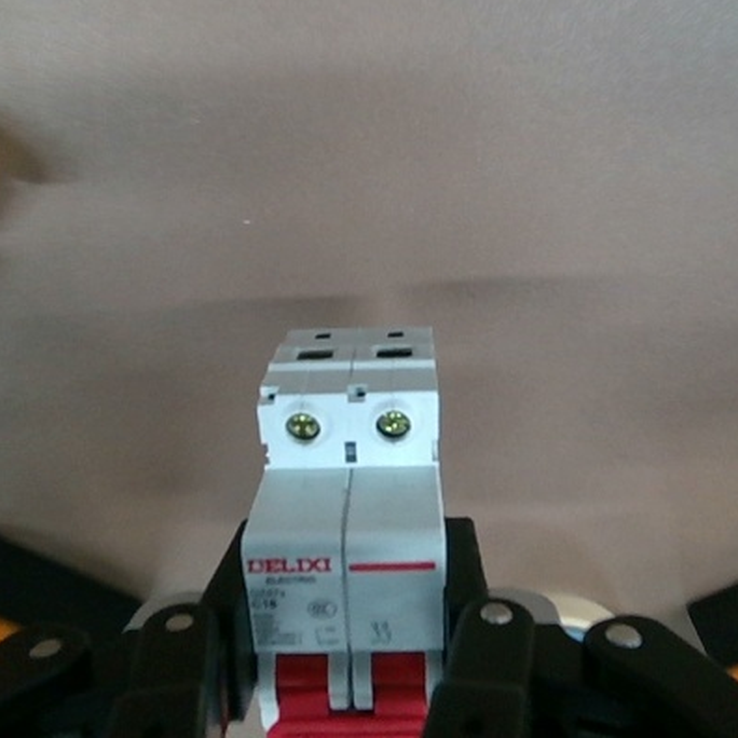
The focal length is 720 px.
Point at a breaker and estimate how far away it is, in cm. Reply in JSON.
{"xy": [343, 546], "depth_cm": 12.7}
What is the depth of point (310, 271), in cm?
22.9
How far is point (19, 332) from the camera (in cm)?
24.0
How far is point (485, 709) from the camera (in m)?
0.087
